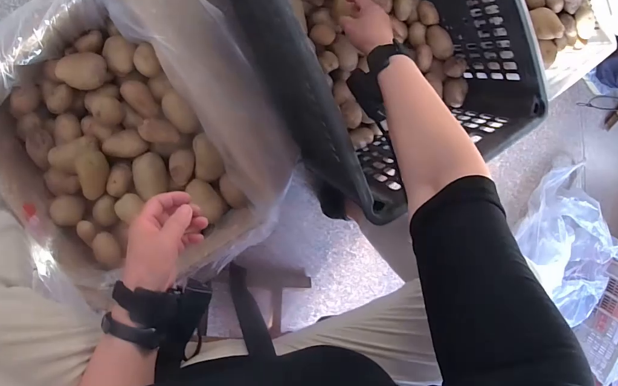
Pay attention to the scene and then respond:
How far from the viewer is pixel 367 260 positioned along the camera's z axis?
31.19 inches

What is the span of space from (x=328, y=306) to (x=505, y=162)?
1.794 ft

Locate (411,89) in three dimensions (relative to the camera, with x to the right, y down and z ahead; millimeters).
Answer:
(105, -102, 359)

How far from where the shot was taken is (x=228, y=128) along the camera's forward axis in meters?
0.451

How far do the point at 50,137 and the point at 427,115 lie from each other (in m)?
0.513

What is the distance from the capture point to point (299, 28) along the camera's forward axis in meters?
0.340

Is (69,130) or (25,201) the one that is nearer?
(25,201)

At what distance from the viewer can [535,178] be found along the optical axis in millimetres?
870

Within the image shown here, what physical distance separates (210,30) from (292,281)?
48.2 cm

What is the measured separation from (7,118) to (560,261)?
1233 millimetres

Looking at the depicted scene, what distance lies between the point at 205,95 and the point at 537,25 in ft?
1.835

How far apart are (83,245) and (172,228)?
0.250m

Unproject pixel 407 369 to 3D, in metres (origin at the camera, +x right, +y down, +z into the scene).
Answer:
(0.108, 0.190, 0.358)

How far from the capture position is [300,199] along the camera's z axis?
0.697 m

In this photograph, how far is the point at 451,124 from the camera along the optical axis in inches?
12.69

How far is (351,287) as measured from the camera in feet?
2.638

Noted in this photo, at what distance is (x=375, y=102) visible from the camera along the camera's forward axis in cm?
42.5

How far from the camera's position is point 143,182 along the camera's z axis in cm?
49.2

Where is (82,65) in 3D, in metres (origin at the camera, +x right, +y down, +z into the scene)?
(-0.310, -0.170, 0.420)
